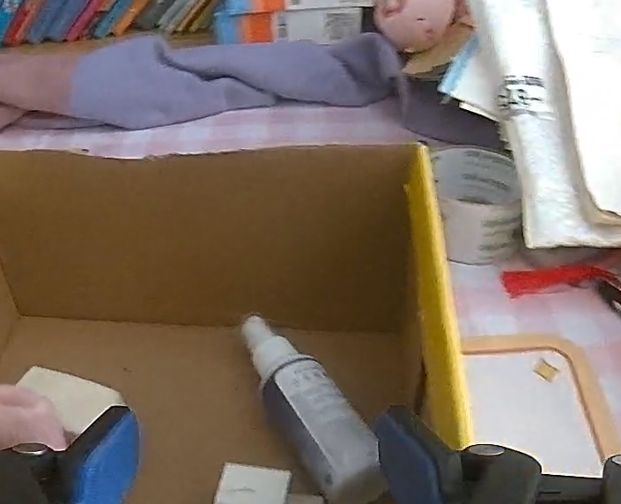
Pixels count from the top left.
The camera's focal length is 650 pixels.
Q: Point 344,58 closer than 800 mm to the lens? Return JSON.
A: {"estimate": true}
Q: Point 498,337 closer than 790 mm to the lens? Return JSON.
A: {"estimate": true}
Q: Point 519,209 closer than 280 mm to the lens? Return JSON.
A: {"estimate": false}
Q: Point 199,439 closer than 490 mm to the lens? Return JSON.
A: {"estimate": true}
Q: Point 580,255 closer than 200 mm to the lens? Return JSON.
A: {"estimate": false}
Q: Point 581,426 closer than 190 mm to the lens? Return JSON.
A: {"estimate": false}
